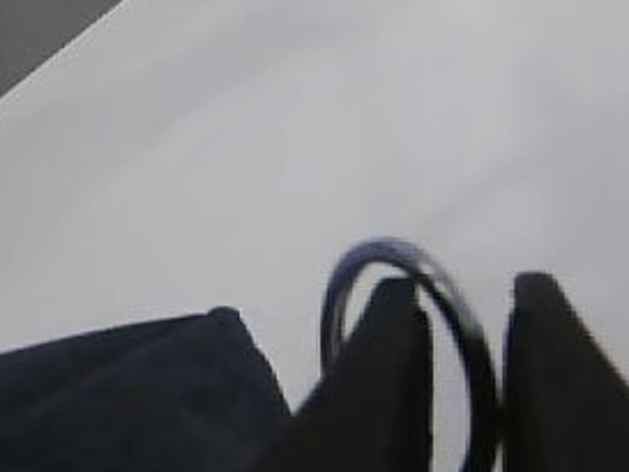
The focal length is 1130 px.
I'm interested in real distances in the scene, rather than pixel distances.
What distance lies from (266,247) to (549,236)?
0.440 ft

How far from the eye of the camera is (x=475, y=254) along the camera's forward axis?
0.425 m

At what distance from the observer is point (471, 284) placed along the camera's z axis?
41.8cm

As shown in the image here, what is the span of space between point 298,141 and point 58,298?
0.426 ft

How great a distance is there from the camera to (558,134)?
0.444m

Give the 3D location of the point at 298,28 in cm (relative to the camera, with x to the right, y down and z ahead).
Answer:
(-0.9, -11.0, 60.1)

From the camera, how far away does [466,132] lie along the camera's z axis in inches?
18.69

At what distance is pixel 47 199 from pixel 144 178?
62 mm

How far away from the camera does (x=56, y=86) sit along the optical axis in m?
0.695

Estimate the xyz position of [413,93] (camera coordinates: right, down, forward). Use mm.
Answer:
(45, -65, 512)

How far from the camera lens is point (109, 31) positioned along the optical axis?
2.333 feet

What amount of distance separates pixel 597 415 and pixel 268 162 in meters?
0.449

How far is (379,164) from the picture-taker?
490 millimetres

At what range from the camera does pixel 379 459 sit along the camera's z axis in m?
0.086

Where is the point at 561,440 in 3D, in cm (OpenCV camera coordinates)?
(1.9, 1.6, 8.6)

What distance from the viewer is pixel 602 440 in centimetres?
8.6

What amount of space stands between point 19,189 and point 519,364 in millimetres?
562

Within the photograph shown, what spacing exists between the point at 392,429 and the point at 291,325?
36.4 centimetres
